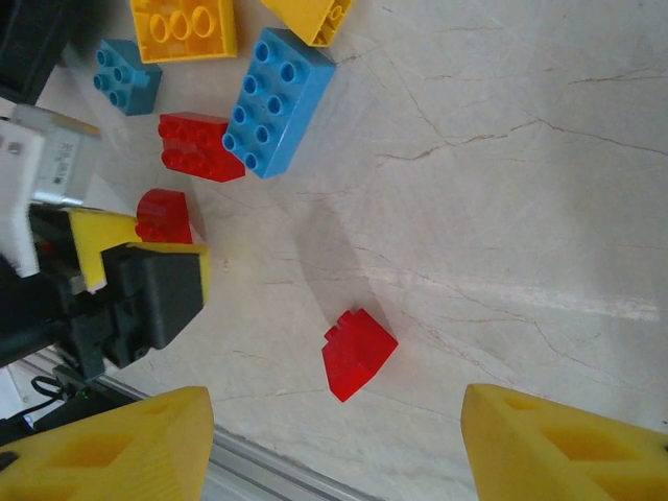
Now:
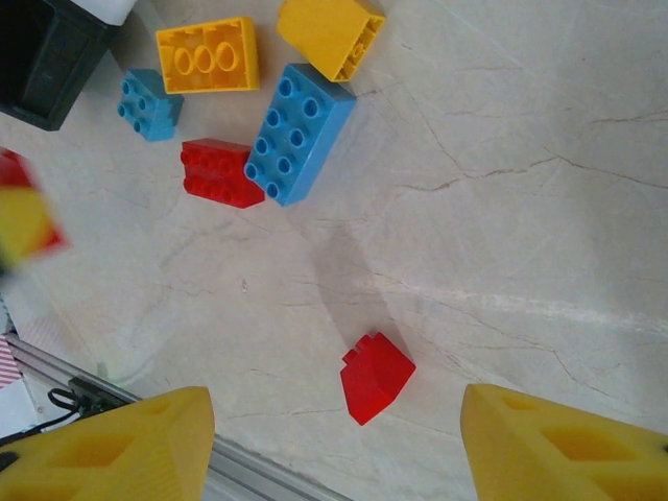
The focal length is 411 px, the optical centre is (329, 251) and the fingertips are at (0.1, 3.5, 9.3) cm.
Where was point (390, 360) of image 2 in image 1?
[372, 336]
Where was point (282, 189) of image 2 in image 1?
[260, 160]
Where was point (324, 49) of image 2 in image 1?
[301, 12]
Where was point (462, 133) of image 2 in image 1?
[443, 98]
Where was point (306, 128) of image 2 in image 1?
[283, 95]
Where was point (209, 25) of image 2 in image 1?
out of view
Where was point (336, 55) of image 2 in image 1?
[313, 18]
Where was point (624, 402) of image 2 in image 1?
[604, 372]
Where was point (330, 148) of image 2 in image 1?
[310, 118]
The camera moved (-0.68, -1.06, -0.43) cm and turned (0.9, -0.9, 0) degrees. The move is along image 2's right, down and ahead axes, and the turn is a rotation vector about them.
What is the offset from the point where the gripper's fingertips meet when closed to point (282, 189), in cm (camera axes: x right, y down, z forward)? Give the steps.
Match in image 1: (260, 160)
Lens distortion: small
Corrected for the turn = (260, 160) rotated by (-0.9, 0.9, 0) degrees = (267, 167)
Parallax in y = 167 − 189 = -22 px
Pixels from centre = 167 − 251 = -84 px
Depth = (focal length × move down − pixels from centre × move ahead) / parallax = (411 × (-1.06) − (-84) × (-0.43)) / (-22) = (-435.66 − 36.12) / (-22) = -471.78 / (-22) = 21.4 cm
Right of the camera = (x − centre x) × depth / focal length = (282 − 329) × 21.4 / 411 = -2.4 cm
Down from the camera = (y − centre y) × depth / focal length = (189 − 251) × 21.4 / 411 = -3.2 cm
From the fingertips = (right, down, depth) − fingertips = (-2.4, -3.2, 21.4) − (0.1, 3.5, 9.3) = (-2.5, -6.7, 12.1) cm
Between the fingers? no
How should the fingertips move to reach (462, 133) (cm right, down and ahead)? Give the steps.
Match in image 1: (443, 98)
Lens distortion: small
Corrected for the turn = (443, 98) rotated by (-0.9, 0.9, 0) degrees = (449, 105)
Parallax in y = 105 − 133 = -28 px
Pixels from centre = 105 − 251 = -146 px
Depth = (focal length × move down − pixels from centre × move ahead) / parallax = (411 × (-1.06) − (-146) × (-0.43)) / (-28) = (-435.66 − 62.78) / (-28) = -498.44 / (-28) = 17.8 cm
Right of the camera = (x − centre x) × depth / focal length = (462 − 329) × 17.8 / 411 = 5.8 cm
Down from the camera = (y − centre y) × depth / focal length = (133 − 251) × 17.8 / 411 = -5.1 cm
From the fingertips = (right, down, depth) − fingertips = (5.8, -5.1, 17.8) − (0.1, 3.5, 9.3) = (5.7, -8.6, 8.5) cm
Between the fingers? no
